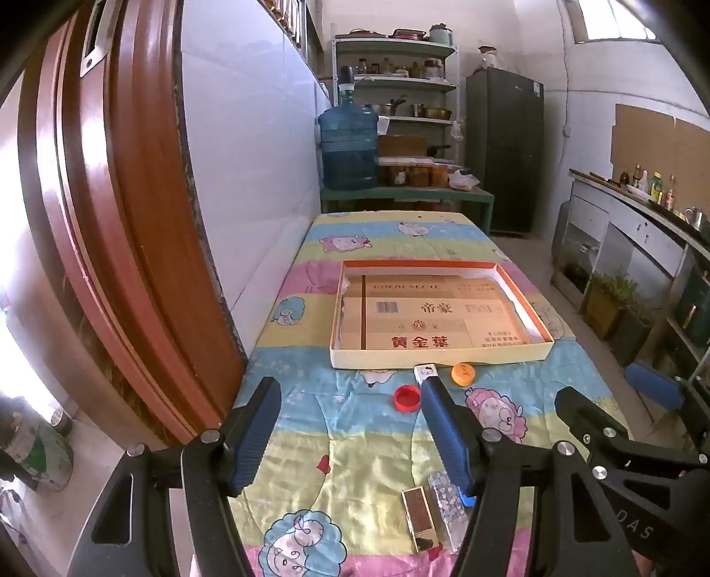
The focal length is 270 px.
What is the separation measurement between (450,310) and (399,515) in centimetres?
30.1

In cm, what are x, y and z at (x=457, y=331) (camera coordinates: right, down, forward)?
(15.1, 2.9, 36.7)

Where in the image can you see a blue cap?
(468, 499)

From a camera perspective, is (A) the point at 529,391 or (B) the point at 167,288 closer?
(B) the point at 167,288

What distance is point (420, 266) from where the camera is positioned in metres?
0.49

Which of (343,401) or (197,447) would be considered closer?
(197,447)

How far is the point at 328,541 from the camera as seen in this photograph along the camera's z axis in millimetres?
165

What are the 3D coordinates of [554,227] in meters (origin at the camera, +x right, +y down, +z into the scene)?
(1.760, -0.719, 1.804)

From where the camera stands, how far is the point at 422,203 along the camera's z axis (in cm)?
179.7

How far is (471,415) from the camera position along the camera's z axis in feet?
0.28

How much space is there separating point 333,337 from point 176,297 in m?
0.19

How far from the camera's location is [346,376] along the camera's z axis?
31.2 cm

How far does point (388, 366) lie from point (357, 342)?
60 millimetres

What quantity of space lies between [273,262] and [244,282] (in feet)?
0.42

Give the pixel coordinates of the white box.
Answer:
(425, 372)

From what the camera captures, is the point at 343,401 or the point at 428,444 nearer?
the point at 428,444

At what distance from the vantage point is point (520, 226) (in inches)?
80.82

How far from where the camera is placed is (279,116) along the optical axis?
0.45 metres

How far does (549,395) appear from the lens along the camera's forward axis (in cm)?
26.3
